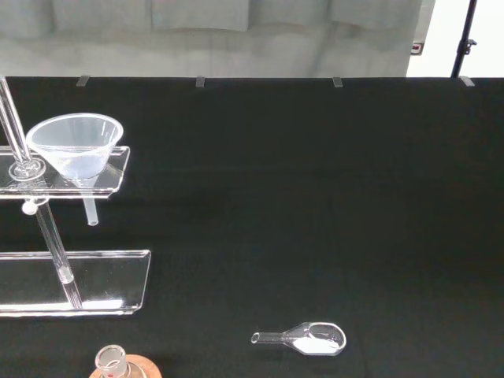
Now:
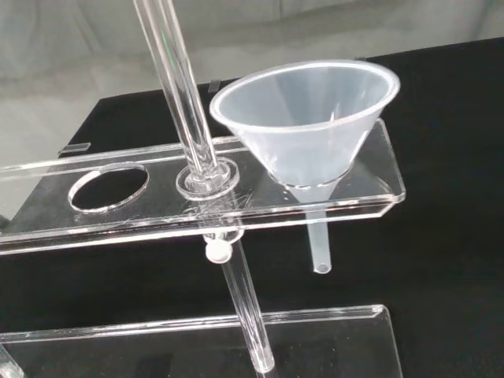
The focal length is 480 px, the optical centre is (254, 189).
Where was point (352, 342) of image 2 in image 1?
[124, 270]
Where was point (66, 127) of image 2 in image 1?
out of view
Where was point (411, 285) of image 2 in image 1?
[171, 240]
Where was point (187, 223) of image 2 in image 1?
[11, 192]
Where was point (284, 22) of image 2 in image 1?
[155, 33]
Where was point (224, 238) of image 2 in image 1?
[35, 202]
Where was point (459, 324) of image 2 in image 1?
[188, 262]
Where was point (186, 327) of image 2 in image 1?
[22, 257]
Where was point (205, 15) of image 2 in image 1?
[86, 17]
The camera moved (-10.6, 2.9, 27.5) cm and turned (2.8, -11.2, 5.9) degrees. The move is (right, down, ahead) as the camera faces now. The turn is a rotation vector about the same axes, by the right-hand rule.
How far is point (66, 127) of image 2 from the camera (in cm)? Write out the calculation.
Same point in image 1: out of view, so can't triangulate
Depth ≈ 117.3 cm
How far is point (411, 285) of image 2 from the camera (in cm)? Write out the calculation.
Same point in image 1: (171, 240)
Lens distortion: small
Without the rotation = (171, 240) rotated by (-2.8, 11.2, -5.9) degrees = (272, 266)
Shift in x = 272 − 411 = -139 px
Pixels from centre = 272 − 254 = 18 px
Depth = (focal length × move right − pixels from centre × move ahead) / shift = (480 × (-10.6) − 18 × 27.5) / (-139) = (-5088 − 495) / (-139) = -5583 / (-139) = 40.2 cm
